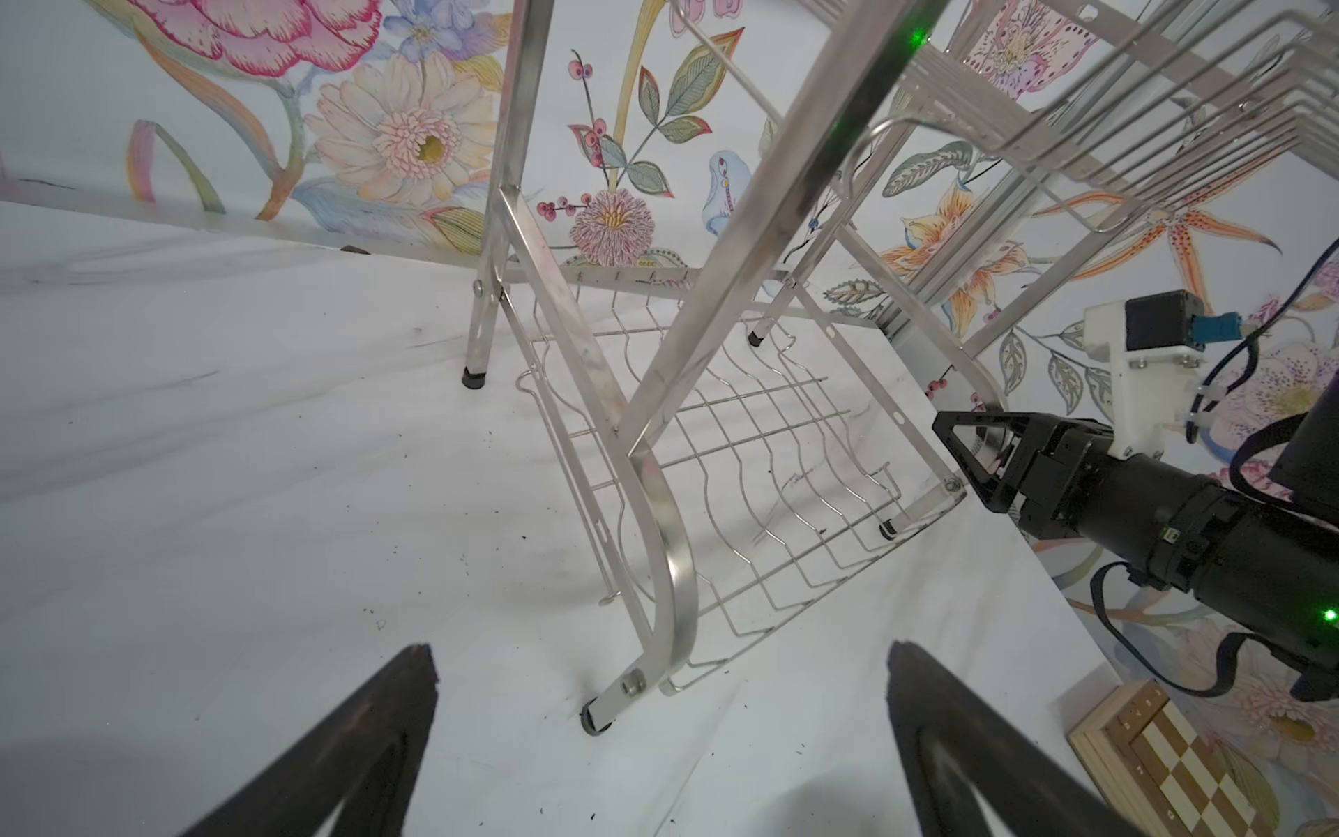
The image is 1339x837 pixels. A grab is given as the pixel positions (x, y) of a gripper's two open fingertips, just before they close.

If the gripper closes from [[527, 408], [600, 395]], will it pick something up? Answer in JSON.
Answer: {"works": false, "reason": "off_balance"}

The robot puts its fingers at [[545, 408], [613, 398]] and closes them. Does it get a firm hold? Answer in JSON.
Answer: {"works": false, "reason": "off_balance"}

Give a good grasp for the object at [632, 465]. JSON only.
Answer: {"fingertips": [[608, 543], [684, 518]]}

